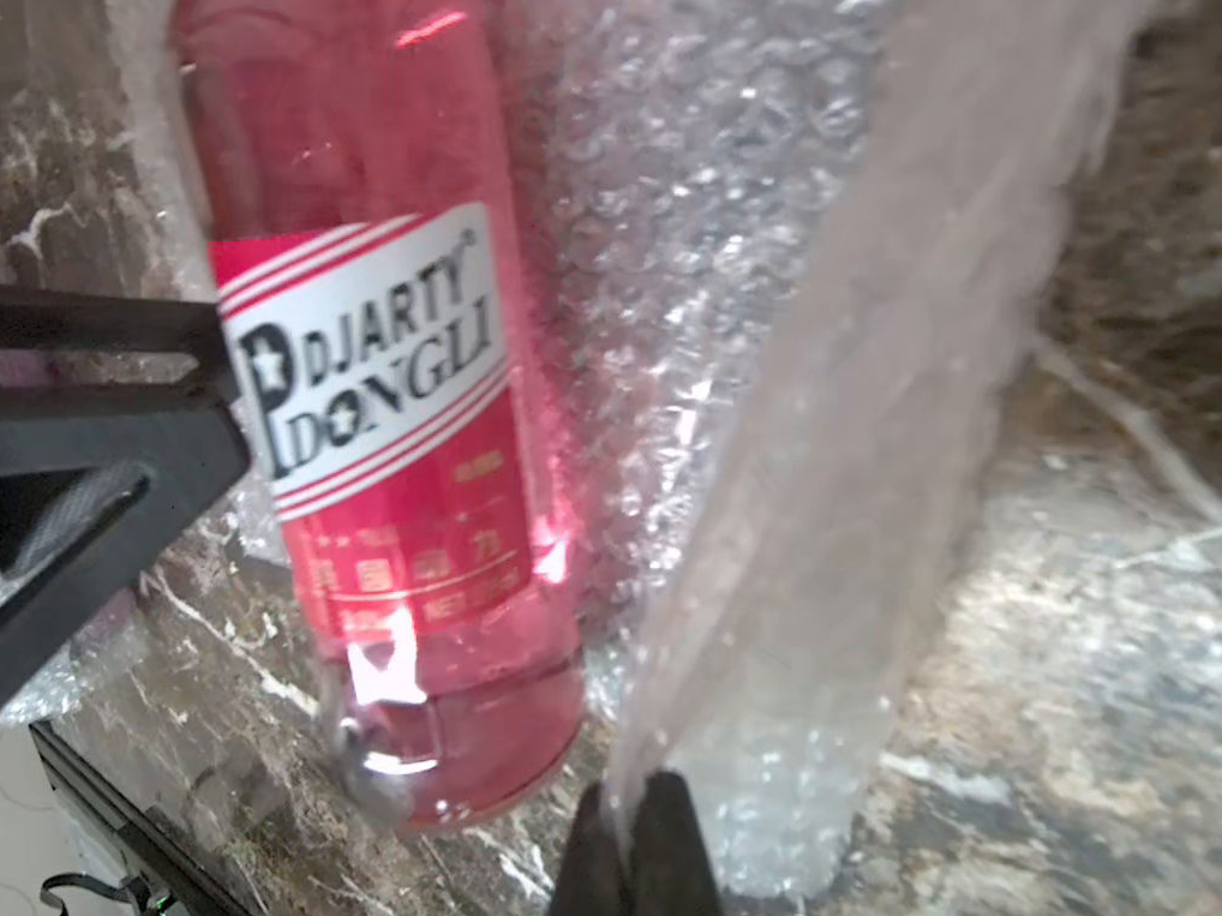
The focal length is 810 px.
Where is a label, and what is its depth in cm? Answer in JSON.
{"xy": [361, 313], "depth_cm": 12.8}
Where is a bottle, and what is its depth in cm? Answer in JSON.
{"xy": [329, 39], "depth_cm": 12.2}
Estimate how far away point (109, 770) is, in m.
0.539
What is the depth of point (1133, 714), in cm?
11.6
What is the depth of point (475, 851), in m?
0.249
